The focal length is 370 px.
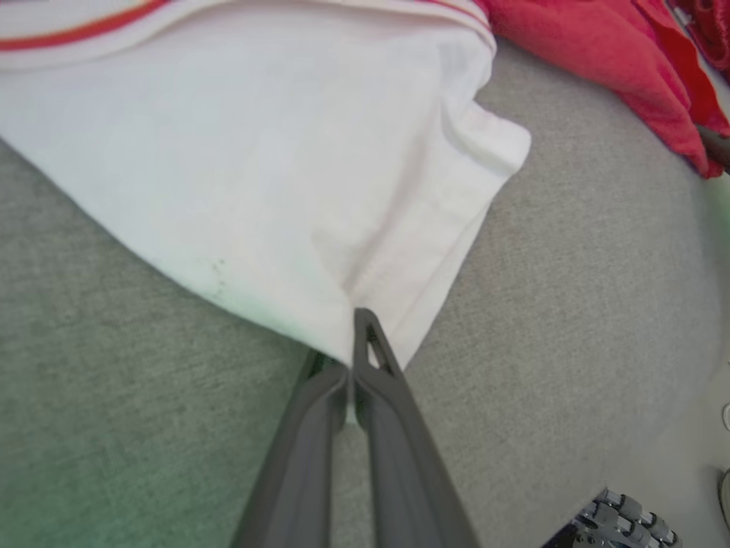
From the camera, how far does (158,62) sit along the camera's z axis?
85 millimetres

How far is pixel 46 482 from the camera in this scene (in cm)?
6.3

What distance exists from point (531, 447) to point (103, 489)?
0.423 ft

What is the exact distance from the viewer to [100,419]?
6.9 centimetres

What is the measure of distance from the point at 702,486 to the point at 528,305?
92.3cm

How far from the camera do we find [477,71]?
13.1cm

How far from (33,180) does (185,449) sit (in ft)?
0.22

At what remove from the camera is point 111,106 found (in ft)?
0.27

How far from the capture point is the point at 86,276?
0.239ft

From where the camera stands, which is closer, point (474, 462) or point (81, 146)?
point (81, 146)

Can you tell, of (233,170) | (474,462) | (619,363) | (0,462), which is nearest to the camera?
(0,462)

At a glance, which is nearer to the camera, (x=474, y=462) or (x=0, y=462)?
(x=0, y=462)

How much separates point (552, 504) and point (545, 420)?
32 mm

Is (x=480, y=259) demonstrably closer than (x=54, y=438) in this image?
No

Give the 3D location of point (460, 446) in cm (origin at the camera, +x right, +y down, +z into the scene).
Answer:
(3.0, 5.4, 11.4)

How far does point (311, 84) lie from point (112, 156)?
0.185 ft

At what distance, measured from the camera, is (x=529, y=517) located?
0.13 meters

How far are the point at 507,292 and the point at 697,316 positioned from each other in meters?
0.15

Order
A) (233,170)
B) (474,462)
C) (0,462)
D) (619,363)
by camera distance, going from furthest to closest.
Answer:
(619,363) → (474,462) → (233,170) → (0,462)

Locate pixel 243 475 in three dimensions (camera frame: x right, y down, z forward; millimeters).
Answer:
(-28, 47, 81)

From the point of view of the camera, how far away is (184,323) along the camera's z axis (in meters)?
0.08

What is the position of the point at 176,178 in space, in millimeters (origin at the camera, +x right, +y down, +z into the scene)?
(-45, -23, 86)

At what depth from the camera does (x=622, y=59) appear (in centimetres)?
17.6
